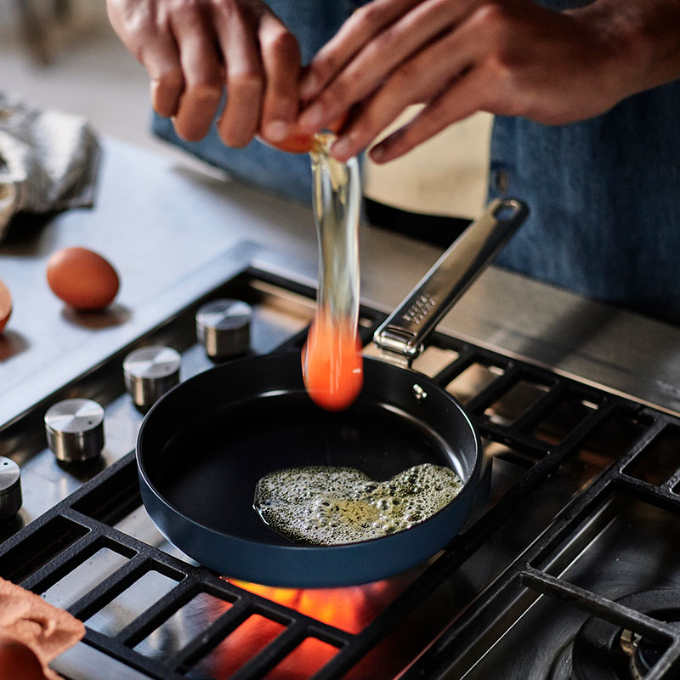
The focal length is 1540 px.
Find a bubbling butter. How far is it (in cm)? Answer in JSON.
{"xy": [350, 502], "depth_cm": 94.1}
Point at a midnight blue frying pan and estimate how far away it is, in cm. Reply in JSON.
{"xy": [297, 433], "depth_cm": 101.0}
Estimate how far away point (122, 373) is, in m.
1.079
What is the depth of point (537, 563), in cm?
87.5
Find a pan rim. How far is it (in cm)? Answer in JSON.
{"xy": [293, 546], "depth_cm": 83.4}
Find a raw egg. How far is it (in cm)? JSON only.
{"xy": [332, 362], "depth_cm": 97.4}
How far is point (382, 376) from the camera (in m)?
1.020
